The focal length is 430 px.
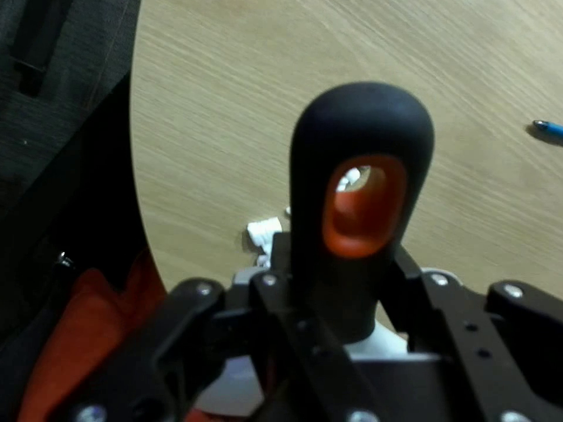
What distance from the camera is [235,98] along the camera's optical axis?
386 millimetres

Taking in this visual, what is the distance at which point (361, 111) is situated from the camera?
0.099m

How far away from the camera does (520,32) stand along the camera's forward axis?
17.71 inches

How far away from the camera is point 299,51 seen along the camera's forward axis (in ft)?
1.277

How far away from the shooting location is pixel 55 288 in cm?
56.2

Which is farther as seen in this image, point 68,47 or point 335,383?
point 68,47

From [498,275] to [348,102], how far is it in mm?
535

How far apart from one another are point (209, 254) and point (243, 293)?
0.307 meters

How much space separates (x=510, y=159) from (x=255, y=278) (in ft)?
1.525

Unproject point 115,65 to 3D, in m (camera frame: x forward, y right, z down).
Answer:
(1.019, -0.401, -0.352)

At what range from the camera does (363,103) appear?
10.0cm

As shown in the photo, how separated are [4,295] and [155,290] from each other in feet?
0.558

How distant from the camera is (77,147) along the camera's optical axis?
472 millimetres

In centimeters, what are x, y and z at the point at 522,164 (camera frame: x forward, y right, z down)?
(50.8, 27.3, -5.3)

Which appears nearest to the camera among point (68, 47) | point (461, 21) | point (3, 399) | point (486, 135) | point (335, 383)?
point (335, 383)

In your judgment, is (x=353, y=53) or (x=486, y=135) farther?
(x=486, y=135)

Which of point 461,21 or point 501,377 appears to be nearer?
point 501,377

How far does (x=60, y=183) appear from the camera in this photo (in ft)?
1.555

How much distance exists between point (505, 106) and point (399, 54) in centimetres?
14.4

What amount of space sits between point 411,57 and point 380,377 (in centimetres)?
39.2

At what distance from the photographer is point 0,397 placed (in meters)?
0.376

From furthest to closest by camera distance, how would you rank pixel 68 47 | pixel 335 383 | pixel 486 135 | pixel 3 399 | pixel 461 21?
pixel 68 47, pixel 486 135, pixel 461 21, pixel 3 399, pixel 335 383

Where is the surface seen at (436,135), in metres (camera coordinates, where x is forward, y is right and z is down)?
(0.461, 0.161, -0.079)
